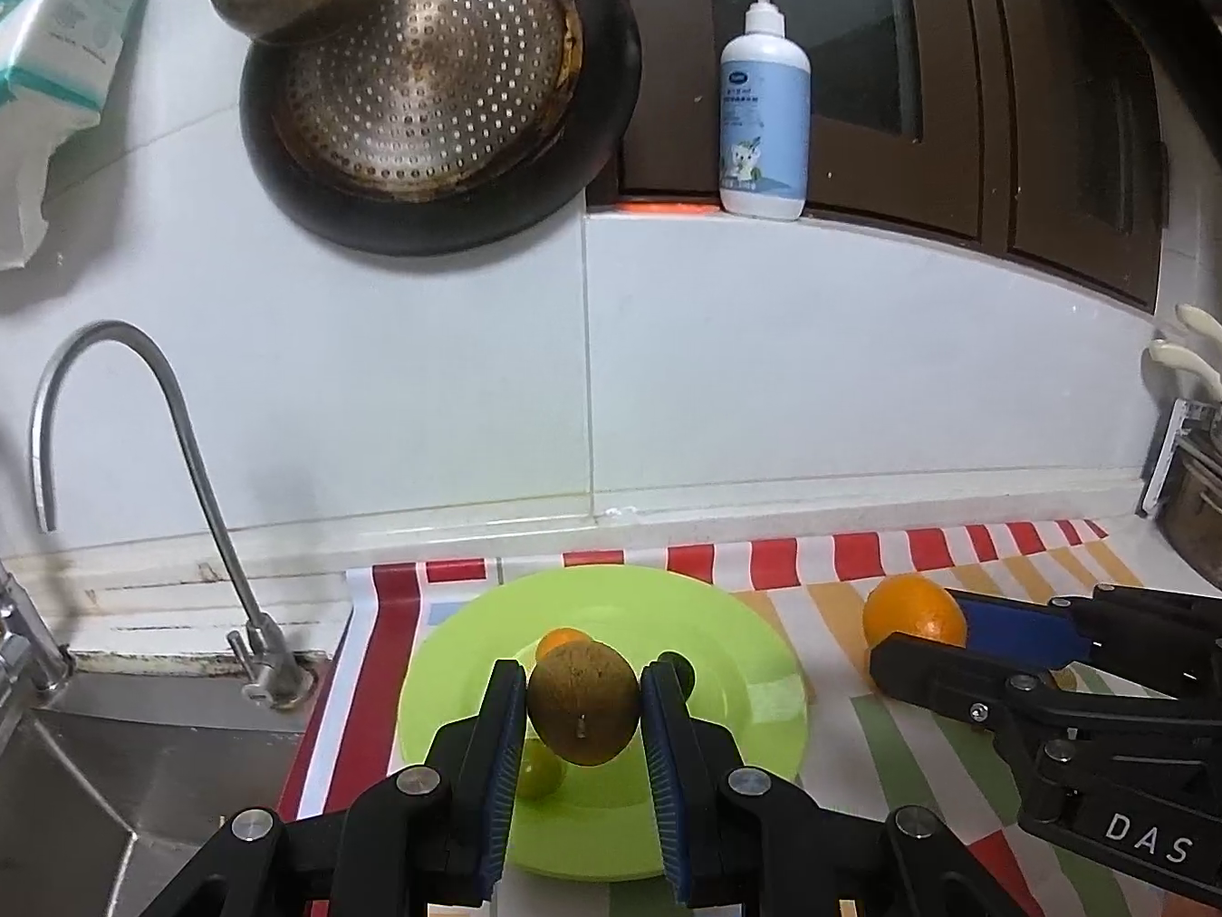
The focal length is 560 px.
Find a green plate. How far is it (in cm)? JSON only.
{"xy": [591, 830], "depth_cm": 22.3}
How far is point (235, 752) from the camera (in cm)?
28.7
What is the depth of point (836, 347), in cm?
34.1
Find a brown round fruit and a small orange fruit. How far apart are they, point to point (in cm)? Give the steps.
Brown round fruit: at (581, 687), depth ~ 11.0 cm
Small orange fruit: at (913, 605), depth ~ 13.6 cm
Difference in the image plane ~ 9.4 cm
Depth difference = 13.6 - 11.0 = 2.6 cm
Straight-line distance = sqrt(difference in the image plane**2 + depth difference**2) = sqrt(9.4**2 + 2.6**2) = 9.8 cm
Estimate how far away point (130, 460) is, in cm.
32.2
